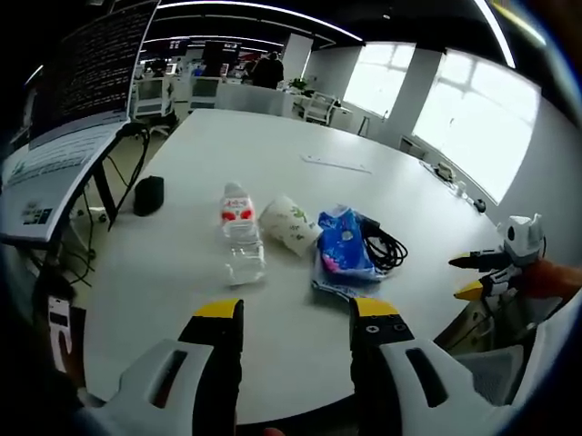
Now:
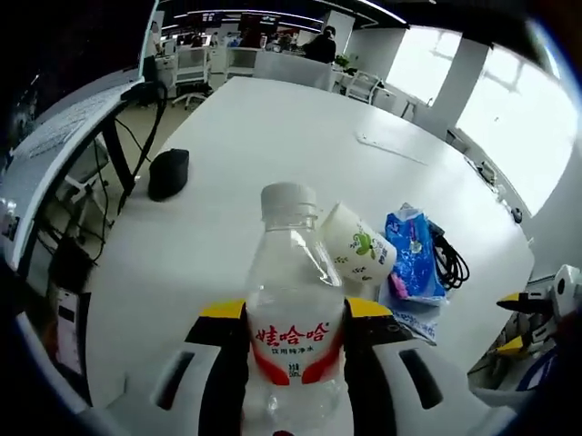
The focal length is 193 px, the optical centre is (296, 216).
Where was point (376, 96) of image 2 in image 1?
[334, 115]
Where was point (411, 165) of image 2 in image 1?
[354, 175]
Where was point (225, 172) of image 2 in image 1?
[193, 192]
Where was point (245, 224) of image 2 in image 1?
[209, 229]
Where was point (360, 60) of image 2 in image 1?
[319, 81]
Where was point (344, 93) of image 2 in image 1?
[302, 115]
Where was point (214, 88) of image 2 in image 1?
[181, 119]
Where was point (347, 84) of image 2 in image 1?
[306, 106]
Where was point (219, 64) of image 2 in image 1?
[184, 93]
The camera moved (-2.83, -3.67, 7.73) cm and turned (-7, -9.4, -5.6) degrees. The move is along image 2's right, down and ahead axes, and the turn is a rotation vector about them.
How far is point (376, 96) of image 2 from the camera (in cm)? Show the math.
Match in image 1: (334, 115)
Lens distortion: too large to triangulate
Depth by eye ≈ 269.1 cm
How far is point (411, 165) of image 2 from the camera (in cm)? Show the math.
Match in image 1: (354, 175)
Lens distortion: too large to triangulate
Depth by eye ≈ 47.2 cm
